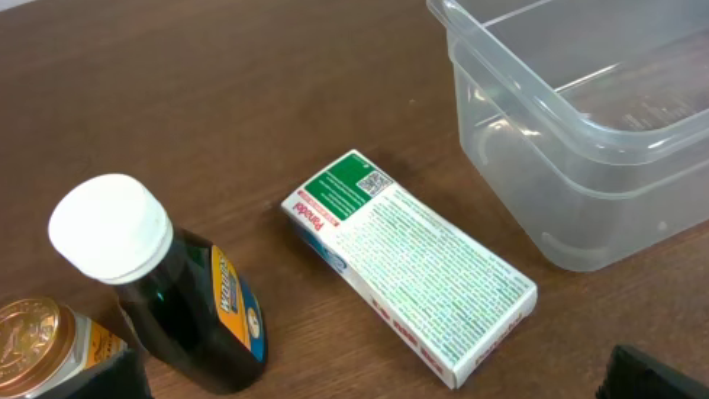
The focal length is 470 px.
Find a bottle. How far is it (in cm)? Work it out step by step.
Position in the image: (190, 306)
Edges: (128, 317), (210, 242)
Size in pixels = sqrt((210 - 128)^2 + (317 - 242)^2) = 111 px
Real size: about 4.0 cm
Distance = focal length * real size / size in pixels = 470 * 4.0 / 111 = 16.9 cm
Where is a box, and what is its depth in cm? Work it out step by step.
Position in the image: (447, 293)
Edges: (365, 299), (446, 220)
Size in pixels = sqrt((446 - 365)^2 + (299 - 220)^2) = 113 px
Real size: about 5.2 cm
Distance = focal length * real size / size in pixels = 470 * 5.2 / 113 = 21.6 cm
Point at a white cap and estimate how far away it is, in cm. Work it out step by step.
Position in the image: (109, 219)
Edges: (72, 190), (151, 269)
Size in pixels = sqrt((151 - 72)^2 + (269 - 190)^2) = 112 px
Real size: about 3.5 cm
Distance = focal length * real size / size in pixels = 470 * 3.5 / 112 = 14.7 cm
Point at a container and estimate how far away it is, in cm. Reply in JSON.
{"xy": [38, 343], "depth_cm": 18.3}
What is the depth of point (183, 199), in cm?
29.0
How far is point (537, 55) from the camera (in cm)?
27.6
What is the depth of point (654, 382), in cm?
7.8
